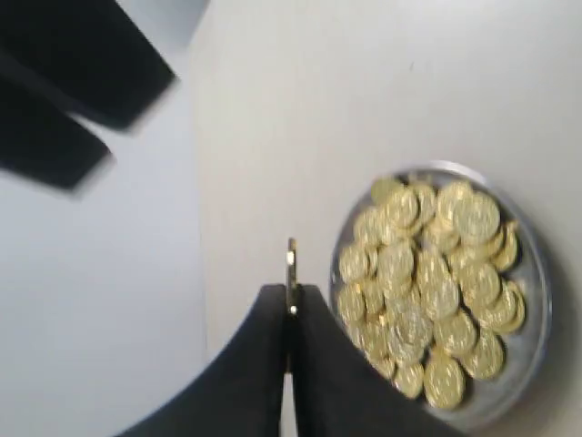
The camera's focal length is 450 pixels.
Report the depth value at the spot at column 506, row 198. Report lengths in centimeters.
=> 29.2 cm
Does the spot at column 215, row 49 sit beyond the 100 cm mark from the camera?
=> No
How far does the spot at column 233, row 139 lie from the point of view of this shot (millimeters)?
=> 703 mm
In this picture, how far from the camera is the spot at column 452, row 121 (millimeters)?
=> 347 mm
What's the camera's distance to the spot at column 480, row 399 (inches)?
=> 11.5 in
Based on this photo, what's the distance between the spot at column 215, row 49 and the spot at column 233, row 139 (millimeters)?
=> 224 mm
